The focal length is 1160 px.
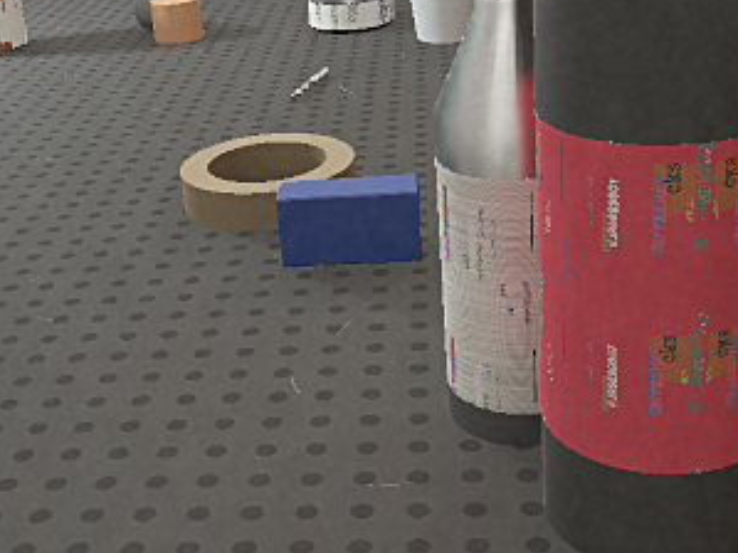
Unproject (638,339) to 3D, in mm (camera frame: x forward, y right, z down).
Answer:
(360, 81, 19)

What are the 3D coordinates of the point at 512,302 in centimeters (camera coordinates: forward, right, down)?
(44.1, 5.3, 0.9)

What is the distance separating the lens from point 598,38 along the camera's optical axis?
1.071 feet

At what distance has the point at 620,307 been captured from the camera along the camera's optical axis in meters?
0.358

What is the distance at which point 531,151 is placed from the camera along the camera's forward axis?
0.415 metres

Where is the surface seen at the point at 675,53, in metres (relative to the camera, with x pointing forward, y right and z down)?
(0.320, 0.084, -0.061)

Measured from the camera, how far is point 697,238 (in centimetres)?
34.3

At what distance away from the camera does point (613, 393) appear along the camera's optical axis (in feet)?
1.221

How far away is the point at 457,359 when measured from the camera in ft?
1.536

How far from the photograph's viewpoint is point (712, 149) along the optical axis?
33.2 centimetres

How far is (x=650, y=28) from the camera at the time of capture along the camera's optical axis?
12.54 inches

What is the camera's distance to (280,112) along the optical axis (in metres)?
0.901
